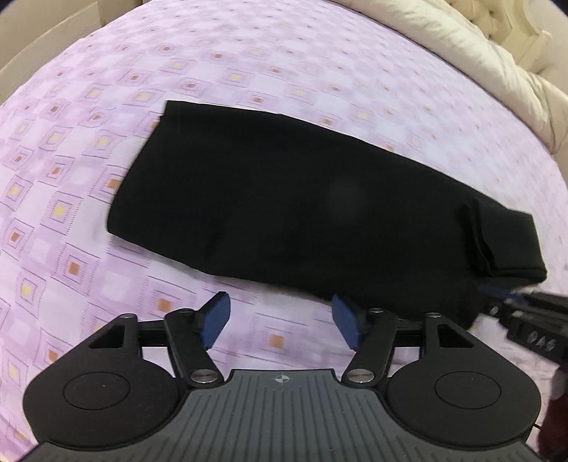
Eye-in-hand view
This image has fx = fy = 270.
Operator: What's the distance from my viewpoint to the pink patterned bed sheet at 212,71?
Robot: 25.7 centimeters
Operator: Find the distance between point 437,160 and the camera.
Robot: 29.6 centimeters
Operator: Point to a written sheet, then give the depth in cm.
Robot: I can't find the written sheet in this picture.
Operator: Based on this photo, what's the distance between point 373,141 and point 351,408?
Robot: 28.4 centimeters
